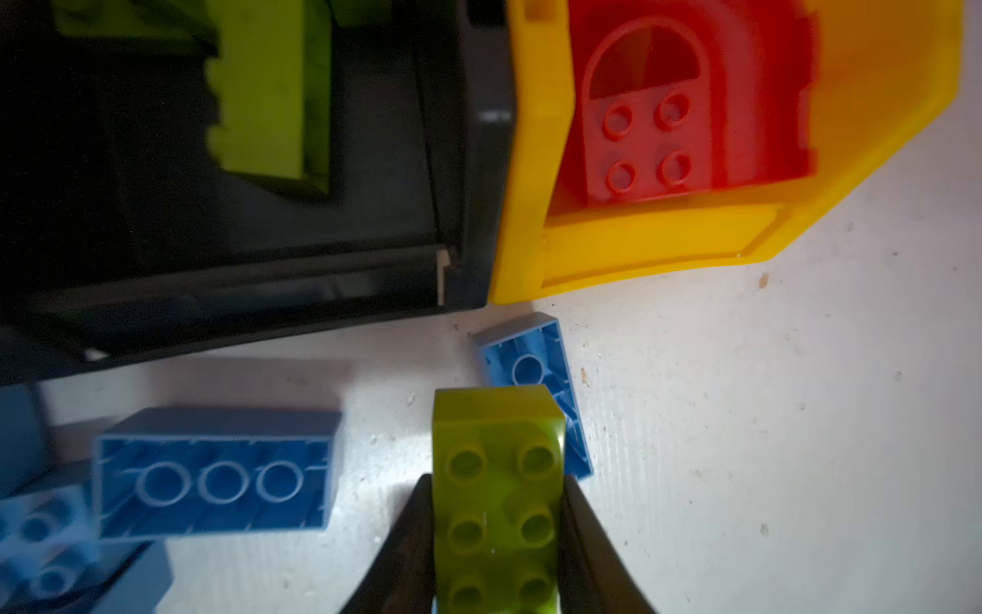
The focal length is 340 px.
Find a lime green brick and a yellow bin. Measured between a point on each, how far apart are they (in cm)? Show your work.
Lime green brick: pixel (499, 429), depth ≈ 7.7 cm
Yellow bin: pixel (885, 84), depth ≈ 9.5 cm
Gap in the image plane ≈ 13.6 cm
Depth gap = 9.5 − 7.7 = 1.8 cm
Straight-line distance = √(gap in the image plane² + depth gap²) = √(13.6² + 1.8²) = 13.7 cm
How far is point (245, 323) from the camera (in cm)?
9.4
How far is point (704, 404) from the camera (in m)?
0.180
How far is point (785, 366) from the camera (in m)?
0.190
